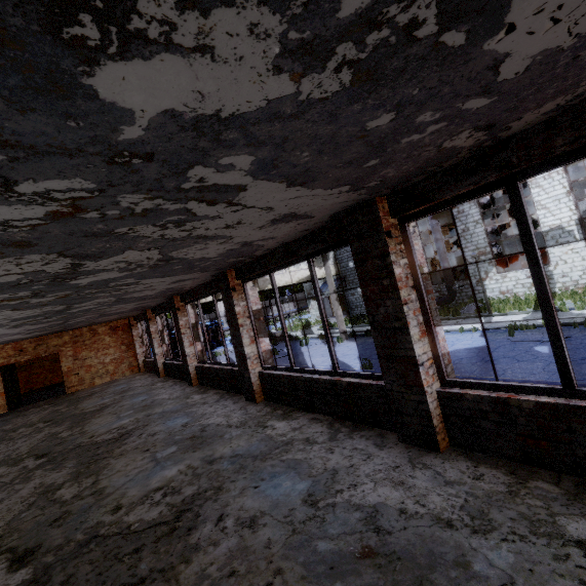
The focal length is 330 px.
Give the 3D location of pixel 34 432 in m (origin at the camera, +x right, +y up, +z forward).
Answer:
(-7.94, -4.27, 9.89)

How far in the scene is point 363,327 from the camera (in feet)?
79.6

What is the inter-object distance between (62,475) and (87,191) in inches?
251

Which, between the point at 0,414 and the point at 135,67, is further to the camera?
the point at 0,414

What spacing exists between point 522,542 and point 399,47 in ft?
11.4

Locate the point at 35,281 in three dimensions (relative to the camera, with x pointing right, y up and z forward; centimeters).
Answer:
(-340, 15, 418)

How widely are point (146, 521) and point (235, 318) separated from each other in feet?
14.4

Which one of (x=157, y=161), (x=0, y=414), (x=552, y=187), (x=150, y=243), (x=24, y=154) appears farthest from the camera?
(x=552, y=187)

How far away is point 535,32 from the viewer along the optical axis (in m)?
1.59

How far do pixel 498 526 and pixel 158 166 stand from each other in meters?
3.80

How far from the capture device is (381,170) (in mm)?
3132

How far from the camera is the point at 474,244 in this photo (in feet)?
72.8

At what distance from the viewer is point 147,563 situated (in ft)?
10.8

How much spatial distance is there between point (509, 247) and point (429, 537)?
4060cm

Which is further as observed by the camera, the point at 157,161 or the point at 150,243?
the point at 150,243

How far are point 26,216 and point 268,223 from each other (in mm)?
2490

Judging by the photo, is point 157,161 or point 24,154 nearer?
point 24,154

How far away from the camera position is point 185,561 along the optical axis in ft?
10.5

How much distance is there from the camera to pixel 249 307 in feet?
25.7

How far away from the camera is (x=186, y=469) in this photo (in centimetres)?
514

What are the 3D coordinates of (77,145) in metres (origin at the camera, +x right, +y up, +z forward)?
(-1.06, 0.73, 1.54)

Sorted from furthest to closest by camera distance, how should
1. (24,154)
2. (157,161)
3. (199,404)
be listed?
1. (199,404)
2. (157,161)
3. (24,154)

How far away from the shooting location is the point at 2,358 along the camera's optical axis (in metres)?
15.5
